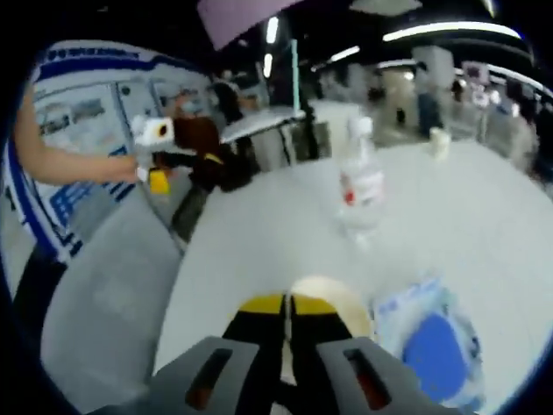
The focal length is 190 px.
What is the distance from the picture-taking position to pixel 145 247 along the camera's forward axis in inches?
11.08

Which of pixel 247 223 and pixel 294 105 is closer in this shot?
pixel 247 223

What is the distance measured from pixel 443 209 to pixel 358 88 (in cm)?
479.5

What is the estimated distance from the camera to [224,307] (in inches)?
8.87

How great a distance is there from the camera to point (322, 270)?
0.241 meters

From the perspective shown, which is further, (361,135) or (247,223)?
(247,223)

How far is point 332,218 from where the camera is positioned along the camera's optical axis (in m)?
0.324

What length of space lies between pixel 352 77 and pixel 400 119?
1.574m

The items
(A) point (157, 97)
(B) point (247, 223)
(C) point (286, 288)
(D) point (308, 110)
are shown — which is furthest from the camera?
(A) point (157, 97)

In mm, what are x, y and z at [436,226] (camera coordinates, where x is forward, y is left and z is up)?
(232, -276, -32)

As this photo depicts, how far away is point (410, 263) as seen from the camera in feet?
0.665

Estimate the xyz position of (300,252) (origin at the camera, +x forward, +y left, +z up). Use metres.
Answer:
(0.281, -0.037, -0.069)

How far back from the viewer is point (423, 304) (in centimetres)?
14.4

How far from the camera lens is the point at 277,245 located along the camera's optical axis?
1.002ft

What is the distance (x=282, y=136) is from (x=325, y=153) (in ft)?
1.957

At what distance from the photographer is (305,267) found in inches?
10.02

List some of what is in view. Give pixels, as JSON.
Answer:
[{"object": "paper cup", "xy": [344, 303]}]

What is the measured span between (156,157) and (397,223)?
0.462 metres
